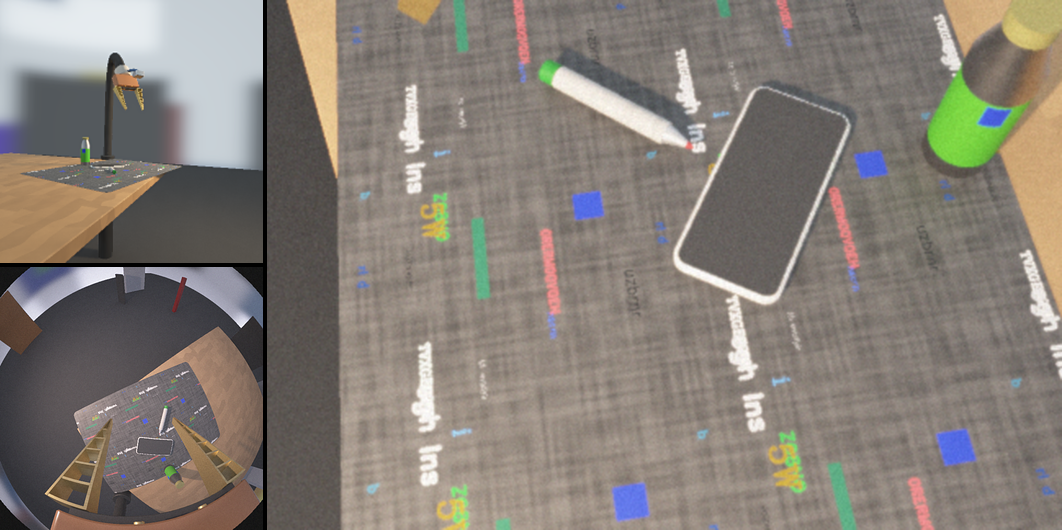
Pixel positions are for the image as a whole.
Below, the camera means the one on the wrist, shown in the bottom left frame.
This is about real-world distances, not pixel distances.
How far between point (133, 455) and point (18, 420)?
2.139m

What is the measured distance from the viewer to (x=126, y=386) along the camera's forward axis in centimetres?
106.0

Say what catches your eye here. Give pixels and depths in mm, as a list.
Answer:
- bottle [174, 476]: 267 mm
- marker [163, 419]: 389 mm
- phone [154, 446]: 376 mm

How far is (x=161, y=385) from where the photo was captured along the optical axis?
1.409ft

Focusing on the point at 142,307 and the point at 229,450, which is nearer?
the point at 229,450

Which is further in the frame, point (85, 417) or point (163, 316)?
point (163, 316)

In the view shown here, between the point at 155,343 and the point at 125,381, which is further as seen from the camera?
the point at 155,343

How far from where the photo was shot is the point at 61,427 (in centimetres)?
99.1

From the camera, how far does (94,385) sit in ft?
3.518

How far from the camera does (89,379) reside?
1087 mm

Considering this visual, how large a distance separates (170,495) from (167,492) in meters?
0.035

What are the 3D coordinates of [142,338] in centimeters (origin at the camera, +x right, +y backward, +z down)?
(15.0, -117.8, -78.5)

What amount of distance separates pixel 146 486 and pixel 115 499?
0.537 ft

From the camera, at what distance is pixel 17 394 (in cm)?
110.1

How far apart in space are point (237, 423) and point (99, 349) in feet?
5.018

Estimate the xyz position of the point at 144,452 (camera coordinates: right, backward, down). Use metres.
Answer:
(0.054, -0.372, 0.215)

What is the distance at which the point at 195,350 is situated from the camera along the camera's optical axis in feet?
1.525

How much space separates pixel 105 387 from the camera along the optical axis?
106.4 centimetres
